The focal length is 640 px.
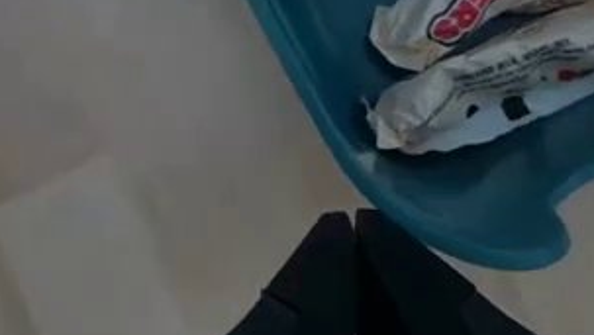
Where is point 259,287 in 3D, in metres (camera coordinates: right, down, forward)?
(-0.011, 0.035, 0.190)

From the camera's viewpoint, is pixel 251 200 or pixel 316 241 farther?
pixel 251 200

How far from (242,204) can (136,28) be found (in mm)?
61

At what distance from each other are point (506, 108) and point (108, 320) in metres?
0.129

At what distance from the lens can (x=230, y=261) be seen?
189mm

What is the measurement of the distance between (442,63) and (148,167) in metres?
0.089

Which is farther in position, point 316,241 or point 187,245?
point 187,245

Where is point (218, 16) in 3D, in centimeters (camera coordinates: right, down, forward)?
(-2.3, -4.5, 18.6)

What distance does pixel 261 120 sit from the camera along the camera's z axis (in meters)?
0.188

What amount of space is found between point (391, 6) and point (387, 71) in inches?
0.71

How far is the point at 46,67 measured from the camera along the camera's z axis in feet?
0.614

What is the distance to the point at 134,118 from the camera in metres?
0.188

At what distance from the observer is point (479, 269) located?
7.48 inches

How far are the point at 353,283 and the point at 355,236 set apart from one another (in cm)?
1.4

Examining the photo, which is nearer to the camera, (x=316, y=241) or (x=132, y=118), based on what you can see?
(x=316, y=241)

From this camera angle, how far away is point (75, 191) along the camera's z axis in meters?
0.189

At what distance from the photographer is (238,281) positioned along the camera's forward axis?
0.190 m

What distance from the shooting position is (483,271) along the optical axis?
190mm

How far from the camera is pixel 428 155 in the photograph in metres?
0.175

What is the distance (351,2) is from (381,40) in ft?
0.047

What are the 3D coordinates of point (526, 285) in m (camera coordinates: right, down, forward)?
(0.067, 0.034, 0.190)
